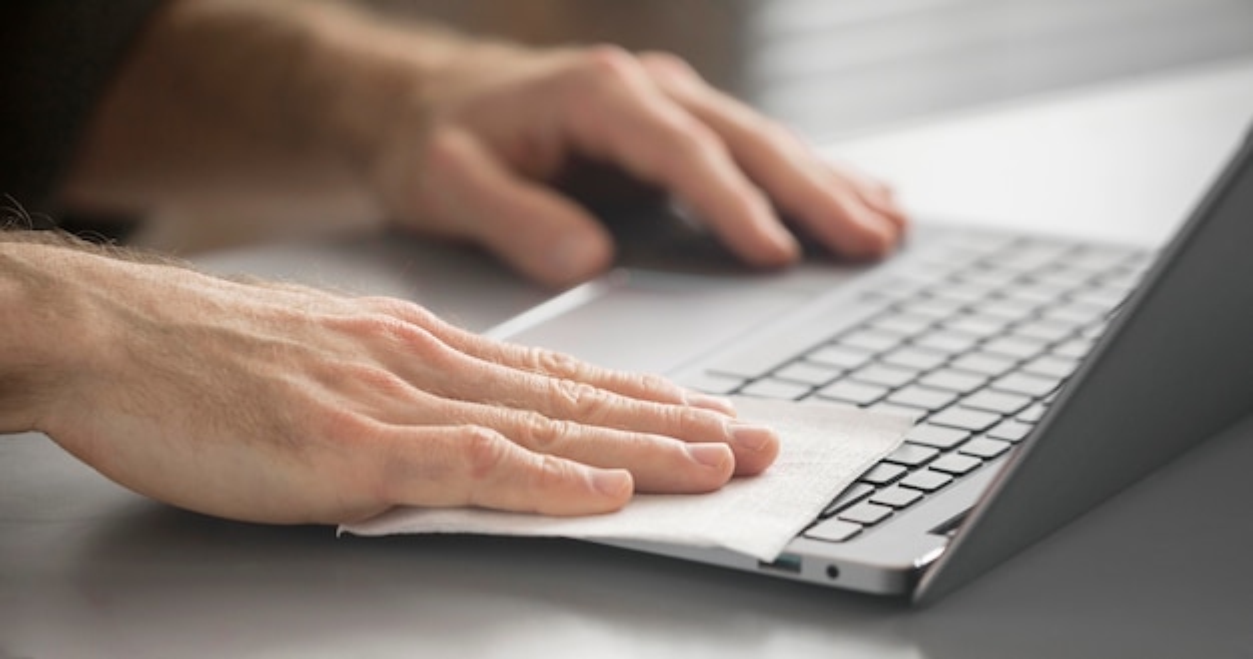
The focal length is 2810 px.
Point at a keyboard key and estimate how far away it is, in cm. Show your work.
Position in the image: (851, 393)
Endpoints: (817, 393), (885, 393)
Apparent size = 885 - 817 = 68 px
Actual size: about 1.9 cm
Distance = focal length * actual size / apparent size = 2810 * 1.9 / 68 = 78.5 cm
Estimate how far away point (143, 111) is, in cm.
119.2
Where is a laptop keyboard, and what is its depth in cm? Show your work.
Position in the image: (943, 361)
Endpoints: (719, 393), (1147, 257)
Apparent size = sqrt((1147 - 719)^2 + (393 - 257)^2) = 449 px
Actual size: about 13.2 cm
Distance = focal length * actual size / apparent size = 2810 * 13.2 / 449 = 82.6 cm
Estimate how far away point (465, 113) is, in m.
1.007
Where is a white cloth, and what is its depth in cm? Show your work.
Position in the image: (721, 511)
Endpoints: (341, 531), (897, 443)
Apparent size = sqrt((897 - 341)^2 + (531 - 443)^2) = 563 px
Actual size: about 14.0 cm
Distance = focal length * actual size / apparent size = 2810 * 14.0 / 563 = 69.9 cm
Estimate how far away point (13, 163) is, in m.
1.089
